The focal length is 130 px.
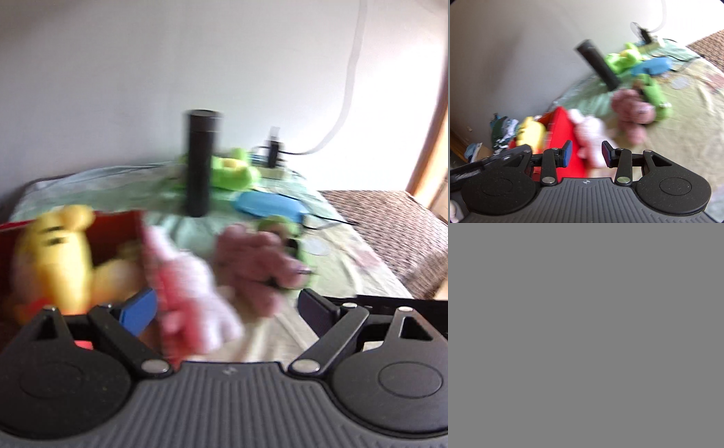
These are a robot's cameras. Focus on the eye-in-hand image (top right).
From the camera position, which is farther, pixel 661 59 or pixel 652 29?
pixel 652 29

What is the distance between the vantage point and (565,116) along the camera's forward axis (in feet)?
1.069

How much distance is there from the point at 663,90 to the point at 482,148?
5.082 ft

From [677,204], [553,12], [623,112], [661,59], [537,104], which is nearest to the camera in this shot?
[677,204]

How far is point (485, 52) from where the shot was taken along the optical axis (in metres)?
0.590

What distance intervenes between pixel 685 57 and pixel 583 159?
446 millimetres

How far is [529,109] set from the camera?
0.895m

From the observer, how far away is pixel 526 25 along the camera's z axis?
1.663 ft

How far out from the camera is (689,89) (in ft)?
0.778

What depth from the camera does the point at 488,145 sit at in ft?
4.639

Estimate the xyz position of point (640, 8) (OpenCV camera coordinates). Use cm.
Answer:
(25.6, -49.8, 42.6)

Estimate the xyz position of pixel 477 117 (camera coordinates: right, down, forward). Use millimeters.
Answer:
(-1210, 64, 1026)

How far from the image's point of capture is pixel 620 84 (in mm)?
446

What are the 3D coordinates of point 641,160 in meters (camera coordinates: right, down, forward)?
(0.040, 0.036, 0.084)

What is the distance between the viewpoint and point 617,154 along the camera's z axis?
99 mm

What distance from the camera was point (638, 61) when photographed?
420 mm

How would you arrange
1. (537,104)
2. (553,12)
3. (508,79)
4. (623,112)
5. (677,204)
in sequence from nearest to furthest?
1. (677,204)
2. (623,112)
3. (553,12)
4. (508,79)
5. (537,104)

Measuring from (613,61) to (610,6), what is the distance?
0.984 feet

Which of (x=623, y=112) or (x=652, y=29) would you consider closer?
(x=623, y=112)

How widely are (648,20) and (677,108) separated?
0.507 metres

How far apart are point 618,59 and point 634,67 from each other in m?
0.079

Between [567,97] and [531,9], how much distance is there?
0.532 m
